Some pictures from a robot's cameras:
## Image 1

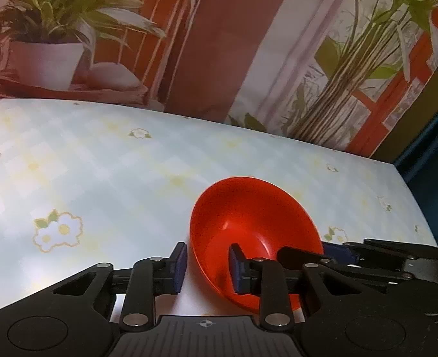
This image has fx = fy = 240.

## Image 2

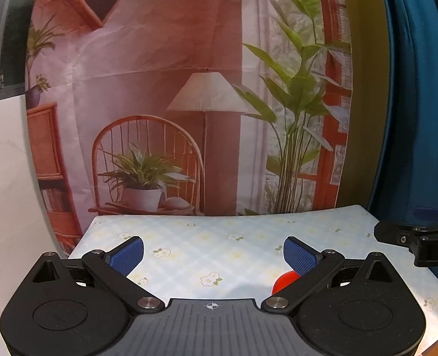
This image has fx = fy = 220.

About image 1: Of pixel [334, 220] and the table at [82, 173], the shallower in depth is the table at [82, 173].
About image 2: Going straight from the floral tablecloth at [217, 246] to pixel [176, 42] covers five hundred seventy-one millimetres.
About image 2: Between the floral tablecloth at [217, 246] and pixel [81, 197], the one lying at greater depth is pixel [81, 197].
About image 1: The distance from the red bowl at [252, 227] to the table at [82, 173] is one hundred sixty-five millimetres.
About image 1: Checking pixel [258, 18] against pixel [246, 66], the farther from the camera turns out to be pixel [246, 66].
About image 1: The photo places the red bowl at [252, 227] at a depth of two hundred five millimetres.
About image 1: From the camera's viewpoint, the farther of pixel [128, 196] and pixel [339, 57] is pixel [339, 57].
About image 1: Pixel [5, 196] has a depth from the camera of one hundred forty-seven millimetres.
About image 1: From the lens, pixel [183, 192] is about two hundred twenty-six millimetres away.
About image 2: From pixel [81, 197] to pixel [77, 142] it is two hundred fifteen millimetres.
